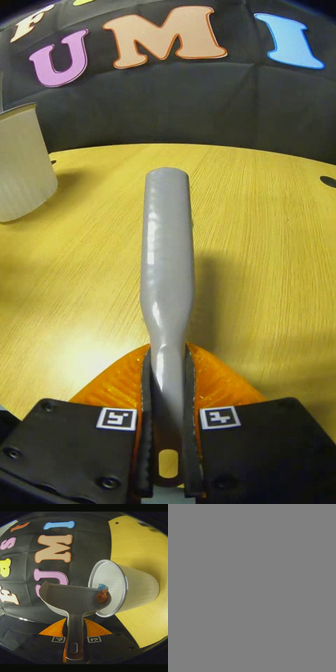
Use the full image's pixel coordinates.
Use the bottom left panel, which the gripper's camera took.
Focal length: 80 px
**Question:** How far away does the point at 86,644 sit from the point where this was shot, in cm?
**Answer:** Depth: 6 cm.

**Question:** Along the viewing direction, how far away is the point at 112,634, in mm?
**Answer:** The camera is 69 mm from the point at 112,634.

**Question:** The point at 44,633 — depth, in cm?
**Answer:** 7 cm, roughly.

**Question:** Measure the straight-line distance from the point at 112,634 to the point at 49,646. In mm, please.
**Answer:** Straight line: 66 mm.

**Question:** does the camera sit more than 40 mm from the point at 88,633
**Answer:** yes

